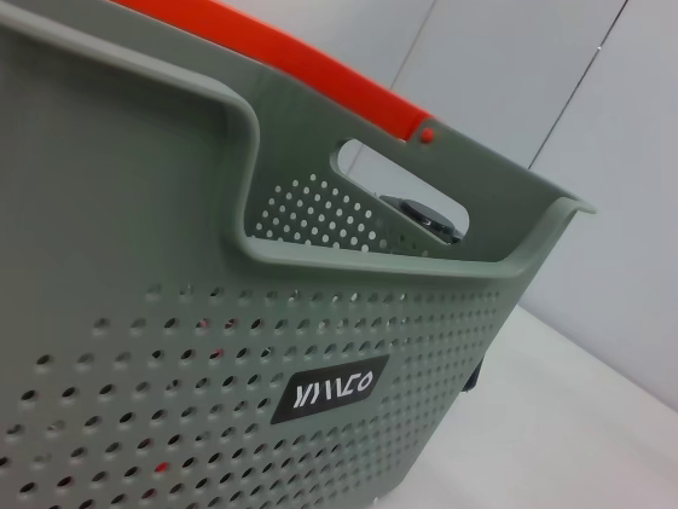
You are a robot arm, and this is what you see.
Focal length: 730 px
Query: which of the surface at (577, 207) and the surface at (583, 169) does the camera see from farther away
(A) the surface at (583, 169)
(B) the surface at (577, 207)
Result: (A) the surface at (583, 169)
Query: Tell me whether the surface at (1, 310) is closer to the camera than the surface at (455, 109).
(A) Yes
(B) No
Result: (A) Yes
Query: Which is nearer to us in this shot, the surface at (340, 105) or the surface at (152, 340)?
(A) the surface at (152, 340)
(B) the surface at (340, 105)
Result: (A) the surface at (152, 340)
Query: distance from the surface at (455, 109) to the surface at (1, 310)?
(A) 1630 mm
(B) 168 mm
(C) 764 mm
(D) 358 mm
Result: (C) 764 mm
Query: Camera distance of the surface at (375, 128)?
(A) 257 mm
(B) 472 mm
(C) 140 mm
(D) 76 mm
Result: (B) 472 mm
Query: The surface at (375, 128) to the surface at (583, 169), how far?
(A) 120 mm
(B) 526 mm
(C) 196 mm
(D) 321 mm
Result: (B) 526 mm
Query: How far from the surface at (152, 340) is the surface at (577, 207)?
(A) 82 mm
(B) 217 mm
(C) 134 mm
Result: (B) 217 mm
